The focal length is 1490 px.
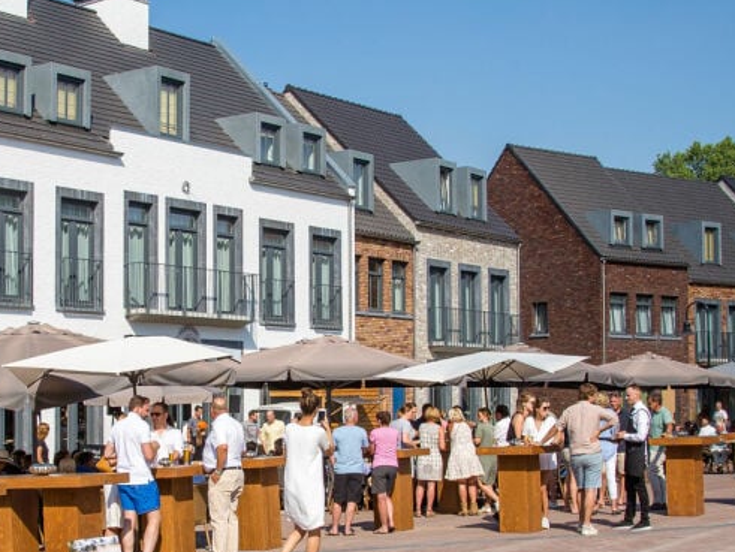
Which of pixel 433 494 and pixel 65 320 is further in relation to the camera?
pixel 65 320

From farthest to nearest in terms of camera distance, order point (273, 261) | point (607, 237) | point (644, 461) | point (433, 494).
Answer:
point (607, 237), point (273, 261), point (433, 494), point (644, 461)

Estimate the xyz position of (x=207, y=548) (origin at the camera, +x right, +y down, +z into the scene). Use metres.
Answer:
(-2.00, 3.41, 18.37)

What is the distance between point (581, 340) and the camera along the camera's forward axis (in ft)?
169

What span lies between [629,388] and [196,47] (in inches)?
871

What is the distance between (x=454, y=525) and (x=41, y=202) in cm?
1399

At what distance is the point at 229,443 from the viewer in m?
15.5

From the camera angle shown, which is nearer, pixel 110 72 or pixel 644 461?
pixel 644 461

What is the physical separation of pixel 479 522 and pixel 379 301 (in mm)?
21349

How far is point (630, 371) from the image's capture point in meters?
28.5

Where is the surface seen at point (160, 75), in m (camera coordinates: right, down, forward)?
(-4.90, -4.74, 35.22)

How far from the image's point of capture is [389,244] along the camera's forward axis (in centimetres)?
4321

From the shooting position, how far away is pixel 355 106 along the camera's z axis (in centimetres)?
4753

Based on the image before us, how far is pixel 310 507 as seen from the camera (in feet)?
46.1

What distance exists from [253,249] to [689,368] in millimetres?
12080

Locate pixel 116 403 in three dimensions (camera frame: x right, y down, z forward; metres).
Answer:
(-4.08, 2.06, 23.82)

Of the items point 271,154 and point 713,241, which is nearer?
point 271,154

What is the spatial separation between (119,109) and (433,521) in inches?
634

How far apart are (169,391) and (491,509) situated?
5784 millimetres

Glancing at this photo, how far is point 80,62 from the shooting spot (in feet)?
116

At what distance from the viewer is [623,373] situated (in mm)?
28903

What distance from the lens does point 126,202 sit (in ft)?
110

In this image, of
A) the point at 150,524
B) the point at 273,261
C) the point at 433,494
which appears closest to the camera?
the point at 150,524
